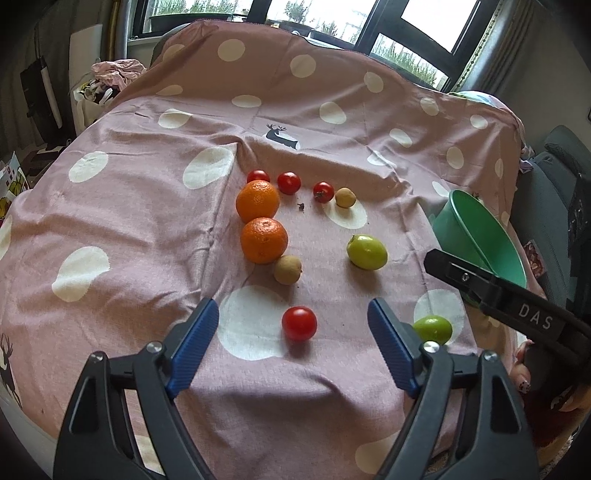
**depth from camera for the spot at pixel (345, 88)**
47.3 centimeters

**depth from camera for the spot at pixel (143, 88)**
36.6 centimeters

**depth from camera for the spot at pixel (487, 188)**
50.3 centimeters

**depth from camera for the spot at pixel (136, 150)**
24.6 centimeters

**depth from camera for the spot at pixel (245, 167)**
27.5 centimeters

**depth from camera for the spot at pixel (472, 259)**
21.4 centimeters

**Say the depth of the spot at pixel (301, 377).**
13.0 centimeters

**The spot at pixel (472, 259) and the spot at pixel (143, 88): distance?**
73.0 centimeters

